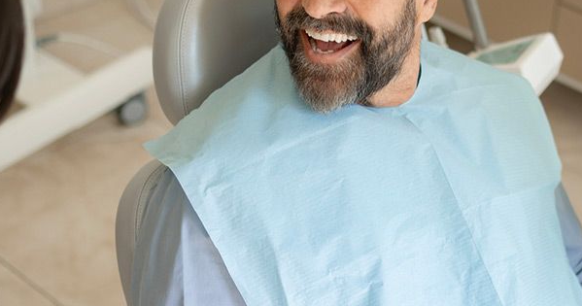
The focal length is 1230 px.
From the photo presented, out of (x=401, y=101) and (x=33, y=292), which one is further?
(x=33, y=292)

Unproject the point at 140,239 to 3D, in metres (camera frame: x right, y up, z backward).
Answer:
(-0.18, -0.10, -1.47)

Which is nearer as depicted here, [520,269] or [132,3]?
[520,269]

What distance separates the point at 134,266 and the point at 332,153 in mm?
283

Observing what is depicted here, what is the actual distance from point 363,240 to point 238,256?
167 millimetres

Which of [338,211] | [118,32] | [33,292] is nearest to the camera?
[338,211]

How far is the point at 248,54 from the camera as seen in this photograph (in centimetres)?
163

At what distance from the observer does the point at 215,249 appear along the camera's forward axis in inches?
56.4

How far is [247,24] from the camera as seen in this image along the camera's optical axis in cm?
161

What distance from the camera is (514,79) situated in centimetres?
179

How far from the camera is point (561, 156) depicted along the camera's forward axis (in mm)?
3007

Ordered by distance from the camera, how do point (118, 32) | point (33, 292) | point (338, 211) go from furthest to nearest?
point (118, 32)
point (33, 292)
point (338, 211)

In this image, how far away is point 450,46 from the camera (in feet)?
11.5

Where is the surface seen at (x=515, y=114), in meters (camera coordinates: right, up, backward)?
(0.32, 0.06, -1.74)

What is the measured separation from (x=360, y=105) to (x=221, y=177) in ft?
0.81

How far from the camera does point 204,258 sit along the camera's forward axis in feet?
4.67

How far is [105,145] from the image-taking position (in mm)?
3092

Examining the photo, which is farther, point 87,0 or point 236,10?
point 87,0

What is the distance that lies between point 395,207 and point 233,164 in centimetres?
22

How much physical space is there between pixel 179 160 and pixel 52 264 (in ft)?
4.26

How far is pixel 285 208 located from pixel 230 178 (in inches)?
3.0

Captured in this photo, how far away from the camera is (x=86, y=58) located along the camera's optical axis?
3.38m

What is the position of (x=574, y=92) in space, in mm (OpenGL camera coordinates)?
(757, 161, -3271)
